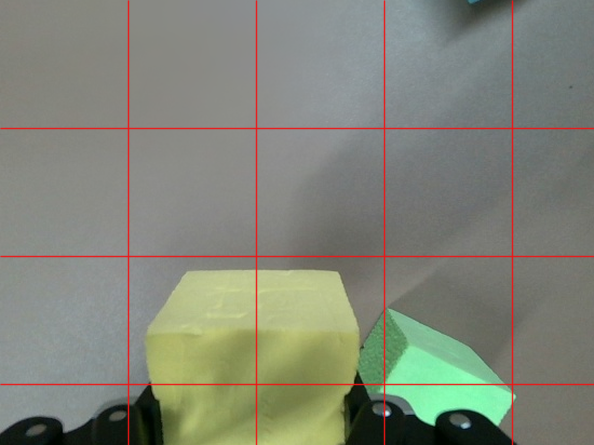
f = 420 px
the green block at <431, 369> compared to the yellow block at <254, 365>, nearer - the yellow block
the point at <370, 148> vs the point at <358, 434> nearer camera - the point at <358, 434>
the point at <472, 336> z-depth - 26.4 cm
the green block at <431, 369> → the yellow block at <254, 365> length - 12.1 cm
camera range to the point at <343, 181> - 25.5 cm
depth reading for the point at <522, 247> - 25.7 cm
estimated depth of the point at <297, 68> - 24.7 cm
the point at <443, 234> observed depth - 25.7 cm
